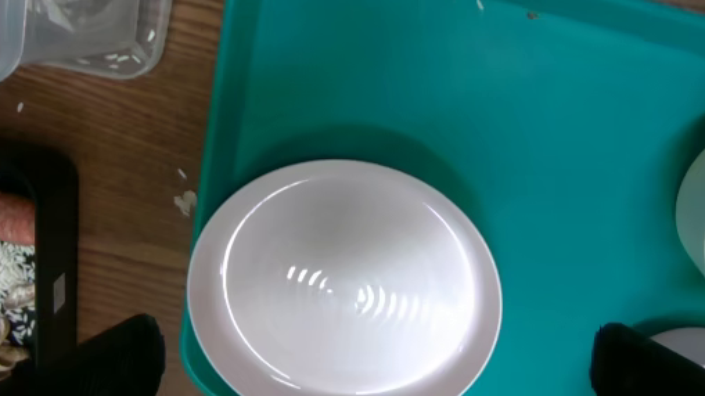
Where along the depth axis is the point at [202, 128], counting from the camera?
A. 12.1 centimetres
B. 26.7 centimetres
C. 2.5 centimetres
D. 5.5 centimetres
B

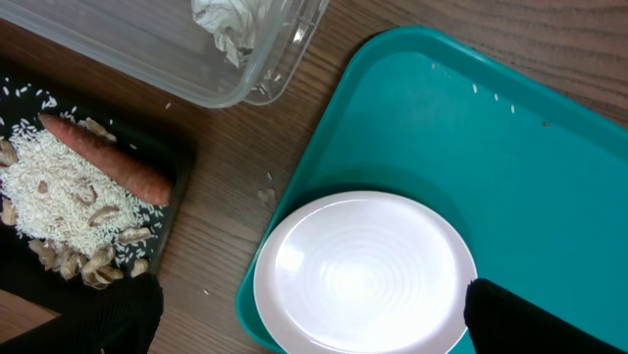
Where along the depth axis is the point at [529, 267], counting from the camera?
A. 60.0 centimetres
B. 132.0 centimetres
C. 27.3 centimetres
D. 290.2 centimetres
C

